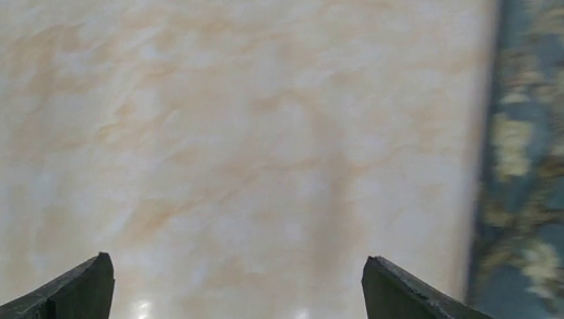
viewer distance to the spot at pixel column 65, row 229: 15in
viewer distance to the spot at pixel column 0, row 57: 18in
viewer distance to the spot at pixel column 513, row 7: 14in
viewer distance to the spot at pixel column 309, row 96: 15in
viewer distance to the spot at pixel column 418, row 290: 4in
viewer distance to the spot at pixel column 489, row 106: 13in
